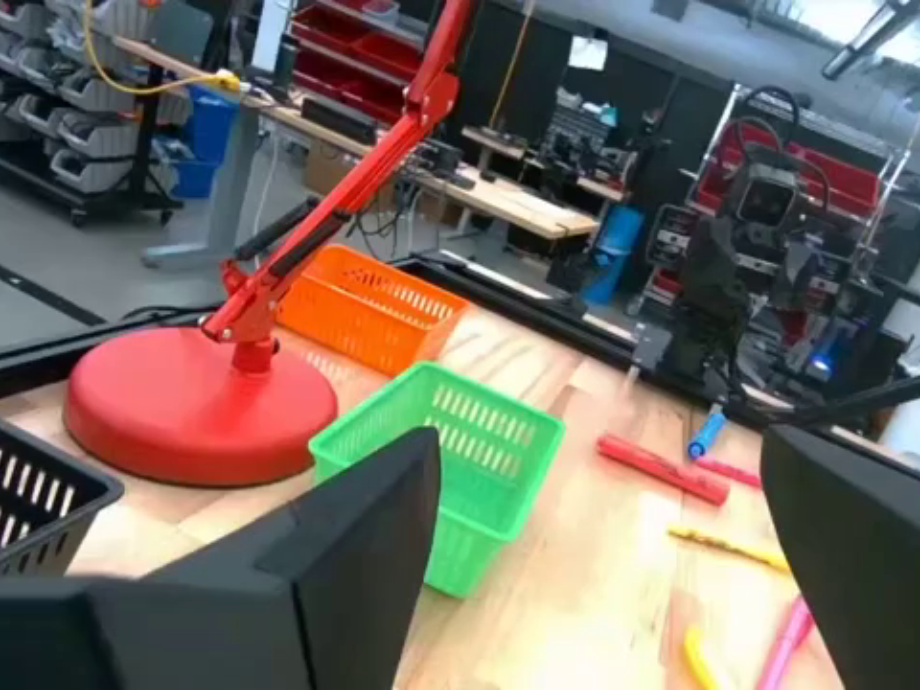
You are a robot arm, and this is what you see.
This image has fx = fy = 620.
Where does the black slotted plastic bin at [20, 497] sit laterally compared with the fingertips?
Left: 22.6 cm.

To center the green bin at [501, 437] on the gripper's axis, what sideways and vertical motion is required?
Left: 4.7 cm and down: 15.3 cm.

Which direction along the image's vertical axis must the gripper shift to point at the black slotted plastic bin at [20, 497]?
Down.

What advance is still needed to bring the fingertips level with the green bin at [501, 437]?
29.6 cm.

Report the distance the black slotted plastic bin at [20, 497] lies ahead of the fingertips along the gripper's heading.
11.6 cm.

